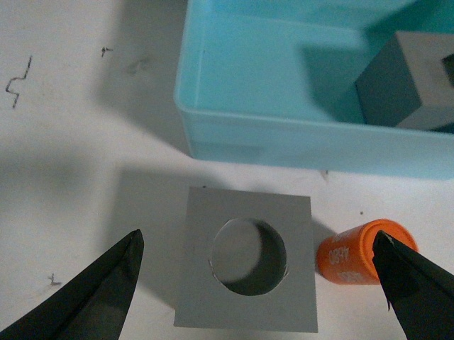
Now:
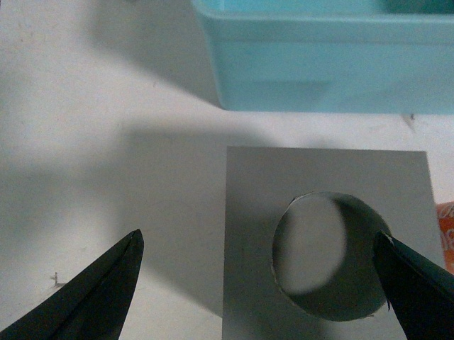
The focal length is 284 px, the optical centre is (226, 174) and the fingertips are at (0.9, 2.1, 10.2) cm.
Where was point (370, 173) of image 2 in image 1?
[276, 208]
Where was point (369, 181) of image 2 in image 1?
[275, 213]
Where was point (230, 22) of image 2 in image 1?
[199, 114]
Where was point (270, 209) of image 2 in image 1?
[212, 226]
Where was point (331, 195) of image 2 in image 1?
[252, 220]
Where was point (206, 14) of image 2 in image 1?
[182, 109]
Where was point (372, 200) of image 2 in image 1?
[276, 224]
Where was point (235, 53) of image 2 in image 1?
[202, 128]
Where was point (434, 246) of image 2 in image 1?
[309, 254]
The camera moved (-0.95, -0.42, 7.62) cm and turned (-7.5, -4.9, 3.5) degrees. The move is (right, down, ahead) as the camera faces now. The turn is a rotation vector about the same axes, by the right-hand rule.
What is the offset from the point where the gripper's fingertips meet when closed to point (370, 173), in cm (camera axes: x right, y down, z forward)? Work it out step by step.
In image 1: (276, 208)
Lens distortion: small
Corrected for the turn = (276, 208) rotated by (7.5, 4.9, -3.5) degrees = (302, 167)
Parallax in x = 302 − 370 = -68 px
Pixels from centre = 302 − 226 = 76 px
Depth = (focal length × move right − pixels from centre × move ahead) ÷ parallax = (284 × (-0.95) − 76 × 7.62) ÷ (-68) = (-269.8 − 579.12) ÷ (-68) = -848.92 ÷ (-68) = 12.5 cm
Right of the camera = (x − centre x) × depth ÷ focal length = (370 − 226) × 12.5 ÷ 284 = 6.3 cm
Down from the camera = (y − centre y) × depth ÷ focal length = (173 − 174) × 12.5 ÷ 284 = 0.0 cm
From the fingertips = (right, down, depth) − fingertips = (6.3, 0.0, 12.5) − (0.9, 2.1, 10.2) = (5.4, -2.1, 2.3) cm
If I closed now, would that point be between the fingertips? no
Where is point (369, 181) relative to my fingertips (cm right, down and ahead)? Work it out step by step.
In image 1: (275, 213)
Lens distortion: small
Corrected for the turn = (275, 213) rotated by (7.5, 4.9, -3.5) degrees = (301, 172)
Parallax in x = 301 − 369 = -68 px
Pixels from centre = 301 − 226 = 75 px
Depth = (focal length × move right − pixels from centre × move ahead) ÷ parallax = (284 × (-0.95) − 75 × 7.62) ÷ (-68) = (-269.8 − 571.5) ÷ (-68) = -841.3 ÷ (-68) = 12.4 cm
Right of the camera = (x − centre x) × depth ÷ focal length = (369 − 226) × 12.4 ÷ 284 = 6.2 cm
Down from the camera = (y − centre y) × depth ÷ focal length = (181 − 174) × 12.4 ÷ 284 = 0.3 cm
From the fingertips = (right, down, depth) − fingertips = (6.2, 0.3, 12.4) − (0.9, 2.1, 10.2) = (5.3, -1.8, 2.2) cm
If I closed now, would that point be between the fingertips? no
